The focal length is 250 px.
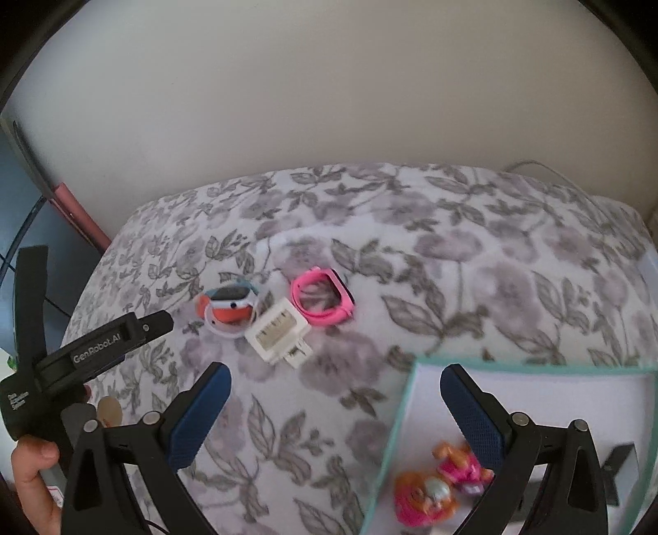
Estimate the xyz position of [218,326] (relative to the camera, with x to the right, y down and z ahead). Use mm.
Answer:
(-118, 37, 241)

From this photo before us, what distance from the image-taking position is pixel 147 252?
414 millimetres

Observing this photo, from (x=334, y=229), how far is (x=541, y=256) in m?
0.235

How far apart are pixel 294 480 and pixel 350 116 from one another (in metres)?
0.444

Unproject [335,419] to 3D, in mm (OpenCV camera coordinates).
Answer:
(1, 102, 182)

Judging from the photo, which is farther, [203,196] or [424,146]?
[203,196]

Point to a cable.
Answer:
(525, 162)

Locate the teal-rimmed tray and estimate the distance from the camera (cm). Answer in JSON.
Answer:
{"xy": [397, 428], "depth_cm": 14.2}

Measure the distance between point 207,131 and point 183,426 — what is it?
52.3cm

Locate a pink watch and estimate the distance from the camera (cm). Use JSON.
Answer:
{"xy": [323, 296], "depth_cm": 24.4}

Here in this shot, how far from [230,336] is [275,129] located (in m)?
0.343

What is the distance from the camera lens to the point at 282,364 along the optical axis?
21.9 cm

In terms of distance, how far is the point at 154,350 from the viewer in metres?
0.266

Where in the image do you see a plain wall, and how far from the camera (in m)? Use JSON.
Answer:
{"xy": [329, 103], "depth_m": 0.304}

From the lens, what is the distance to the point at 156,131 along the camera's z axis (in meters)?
0.396

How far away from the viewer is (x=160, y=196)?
0.566 m

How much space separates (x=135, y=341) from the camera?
111 mm

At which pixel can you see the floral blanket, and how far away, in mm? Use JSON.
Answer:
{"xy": [432, 264], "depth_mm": 223}

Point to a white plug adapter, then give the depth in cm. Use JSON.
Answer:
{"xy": [280, 331], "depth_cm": 20.9}

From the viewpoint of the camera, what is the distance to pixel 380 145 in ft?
1.111

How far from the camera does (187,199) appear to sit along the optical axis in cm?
47.3

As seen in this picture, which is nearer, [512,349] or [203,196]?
[512,349]
